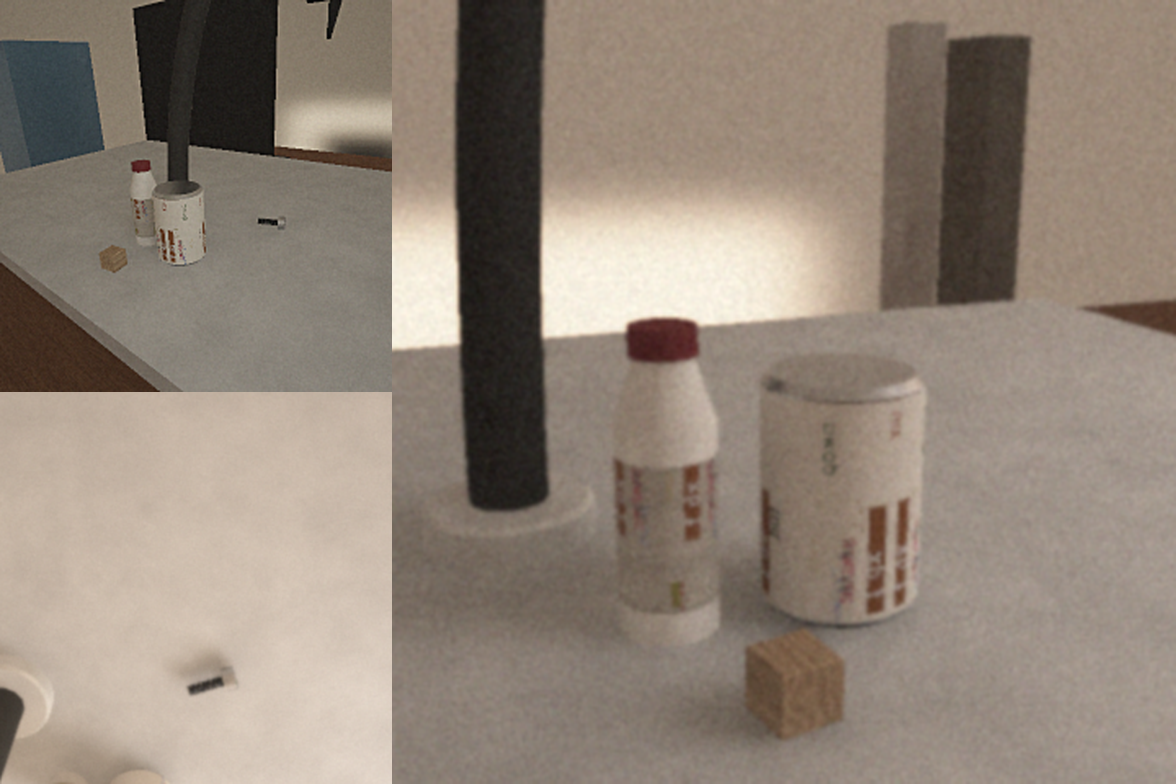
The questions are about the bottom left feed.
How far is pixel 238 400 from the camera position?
1.221 feet

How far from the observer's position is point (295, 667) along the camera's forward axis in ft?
1.56

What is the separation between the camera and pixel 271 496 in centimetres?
40.3

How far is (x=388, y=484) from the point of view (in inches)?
15.98

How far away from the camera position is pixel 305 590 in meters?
0.44

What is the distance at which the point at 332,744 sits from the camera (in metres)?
0.52

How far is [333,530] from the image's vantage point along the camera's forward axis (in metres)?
0.42

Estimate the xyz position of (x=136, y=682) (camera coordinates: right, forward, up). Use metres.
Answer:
(-0.058, 0.471, -0.092)

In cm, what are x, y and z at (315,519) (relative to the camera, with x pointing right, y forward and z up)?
(9.4, 41.4, 5.3)

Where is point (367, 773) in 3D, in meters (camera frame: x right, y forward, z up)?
(0.187, 0.542, -0.203)

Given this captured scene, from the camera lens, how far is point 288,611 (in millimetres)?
448

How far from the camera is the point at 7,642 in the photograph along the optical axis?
442 millimetres
